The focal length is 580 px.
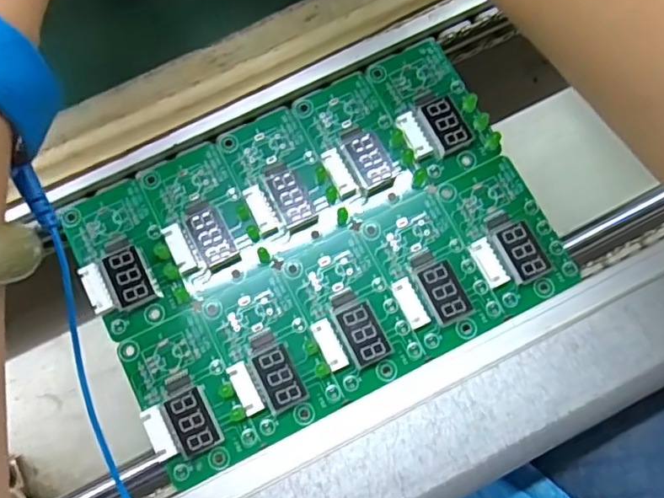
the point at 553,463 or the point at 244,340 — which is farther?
the point at 553,463

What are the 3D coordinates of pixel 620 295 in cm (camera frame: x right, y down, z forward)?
(11.2, 1.8, 22.9)

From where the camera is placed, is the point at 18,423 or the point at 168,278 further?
the point at 18,423

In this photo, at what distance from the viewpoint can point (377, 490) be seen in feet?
0.693

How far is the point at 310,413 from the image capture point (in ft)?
0.747

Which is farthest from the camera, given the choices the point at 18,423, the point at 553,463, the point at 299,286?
the point at 553,463

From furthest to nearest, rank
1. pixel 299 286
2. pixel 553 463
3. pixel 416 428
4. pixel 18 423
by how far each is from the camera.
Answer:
1. pixel 553 463
2. pixel 18 423
3. pixel 299 286
4. pixel 416 428

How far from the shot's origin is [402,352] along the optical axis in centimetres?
23.4

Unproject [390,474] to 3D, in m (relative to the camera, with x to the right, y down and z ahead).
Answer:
(0.021, 0.082, 0.213)

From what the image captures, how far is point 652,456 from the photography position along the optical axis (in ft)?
1.279

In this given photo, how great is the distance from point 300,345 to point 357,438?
4.3 cm

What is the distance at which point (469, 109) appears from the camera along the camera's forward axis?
0.846 feet

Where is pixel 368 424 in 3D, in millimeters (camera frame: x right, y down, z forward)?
(14, 65, 218)

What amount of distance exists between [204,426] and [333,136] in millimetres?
131

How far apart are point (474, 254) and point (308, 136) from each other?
8.7cm

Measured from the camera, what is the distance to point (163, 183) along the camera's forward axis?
24.7cm

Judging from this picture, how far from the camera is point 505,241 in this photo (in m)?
0.239

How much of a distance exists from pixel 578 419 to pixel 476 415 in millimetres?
38

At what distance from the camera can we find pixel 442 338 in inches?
9.29

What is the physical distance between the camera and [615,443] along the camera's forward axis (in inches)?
15.57

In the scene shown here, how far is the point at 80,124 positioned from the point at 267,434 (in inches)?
5.70

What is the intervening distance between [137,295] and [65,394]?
0.143 m

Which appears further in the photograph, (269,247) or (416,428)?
(269,247)
